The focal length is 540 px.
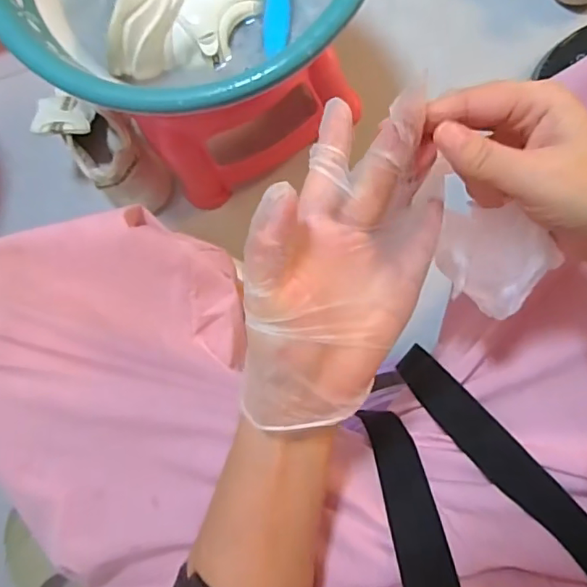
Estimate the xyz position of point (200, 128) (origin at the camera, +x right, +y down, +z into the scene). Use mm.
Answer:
(-111, -200, 637)

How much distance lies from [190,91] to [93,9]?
19.9 cm

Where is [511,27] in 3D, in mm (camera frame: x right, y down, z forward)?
(324, -396, 752)

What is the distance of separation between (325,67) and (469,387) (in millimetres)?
447

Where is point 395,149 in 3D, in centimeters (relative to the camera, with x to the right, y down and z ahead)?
(4.9, -7.0, 25.2)

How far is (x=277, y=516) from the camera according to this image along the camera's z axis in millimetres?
294

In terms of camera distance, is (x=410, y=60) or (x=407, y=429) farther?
(x=410, y=60)

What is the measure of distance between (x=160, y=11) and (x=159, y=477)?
39.5 centimetres

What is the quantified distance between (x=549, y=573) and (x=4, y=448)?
1.120ft

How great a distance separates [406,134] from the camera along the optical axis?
24.5 cm

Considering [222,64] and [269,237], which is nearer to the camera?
[269,237]

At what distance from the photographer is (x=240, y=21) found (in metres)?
0.508

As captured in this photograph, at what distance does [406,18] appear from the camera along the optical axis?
2.608 ft

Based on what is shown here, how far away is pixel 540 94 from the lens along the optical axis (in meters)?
0.238

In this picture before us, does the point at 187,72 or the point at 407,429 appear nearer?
the point at 407,429

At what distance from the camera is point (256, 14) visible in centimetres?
51.1

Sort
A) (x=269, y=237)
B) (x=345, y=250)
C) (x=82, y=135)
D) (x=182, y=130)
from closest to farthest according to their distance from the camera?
(x=269, y=237), (x=345, y=250), (x=182, y=130), (x=82, y=135)

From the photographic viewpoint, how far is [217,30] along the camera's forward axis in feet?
1.617

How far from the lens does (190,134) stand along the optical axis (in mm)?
641

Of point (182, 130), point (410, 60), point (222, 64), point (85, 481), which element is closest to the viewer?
point (85, 481)

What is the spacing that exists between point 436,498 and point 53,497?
0.246 metres

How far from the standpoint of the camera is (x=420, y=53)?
795mm

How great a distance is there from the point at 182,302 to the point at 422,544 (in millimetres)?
268
